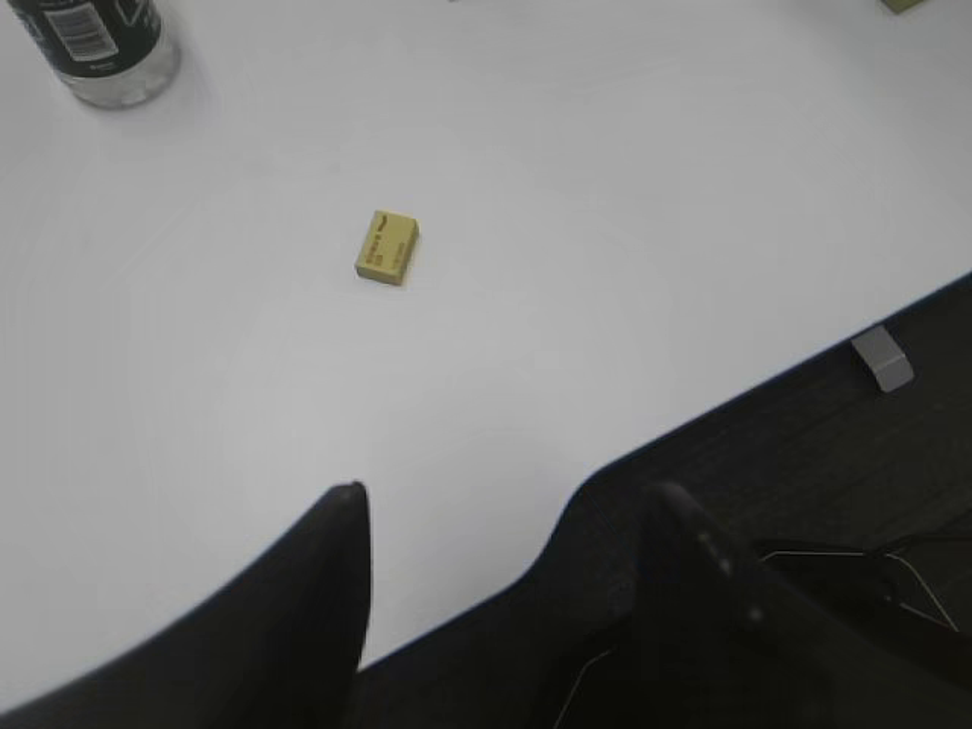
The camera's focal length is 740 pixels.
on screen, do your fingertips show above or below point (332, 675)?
The fingertips appear above point (332, 675) in the shot.
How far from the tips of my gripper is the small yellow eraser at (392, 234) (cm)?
From the end effector fingertips to the small yellow eraser at (392, 234) it is 25.1 cm.
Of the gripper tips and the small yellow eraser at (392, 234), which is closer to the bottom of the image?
The gripper tips are closer to the bottom edge than the small yellow eraser at (392, 234).
